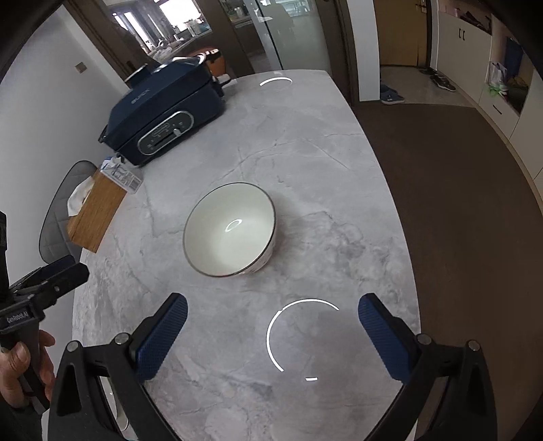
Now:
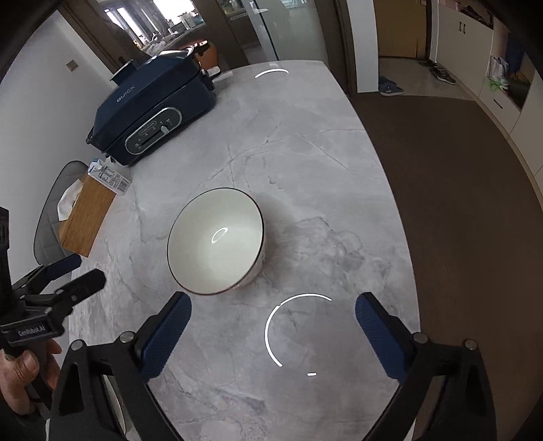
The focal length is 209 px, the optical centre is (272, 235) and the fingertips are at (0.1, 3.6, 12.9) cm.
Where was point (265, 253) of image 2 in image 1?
[275, 242]
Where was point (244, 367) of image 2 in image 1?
[253, 352]
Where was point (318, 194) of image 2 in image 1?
[322, 192]
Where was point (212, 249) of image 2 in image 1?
[226, 237]
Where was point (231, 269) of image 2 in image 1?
[244, 255]
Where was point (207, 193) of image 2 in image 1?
[223, 187]
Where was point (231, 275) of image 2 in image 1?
[244, 260]
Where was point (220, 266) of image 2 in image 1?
[233, 252]
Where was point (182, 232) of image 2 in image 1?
[198, 222]
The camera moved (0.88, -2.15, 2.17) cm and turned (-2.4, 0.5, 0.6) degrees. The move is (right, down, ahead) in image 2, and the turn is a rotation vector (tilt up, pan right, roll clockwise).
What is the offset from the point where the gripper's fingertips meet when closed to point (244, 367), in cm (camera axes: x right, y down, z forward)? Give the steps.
In image 1: (253, 352)
Lens distortion: too large to triangulate
Depth by eye ≈ 20.4 cm
Right of the camera ≈ -3.2 cm
Down from the camera ≈ 15.2 cm
From the fingertips = (right, down, depth) - fingertips = (-3.2, 15.2, 20.4) - (0.1, 3.6, 12.9) = (-3.3, 11.6, 7.5) cm
Between the fingers? no
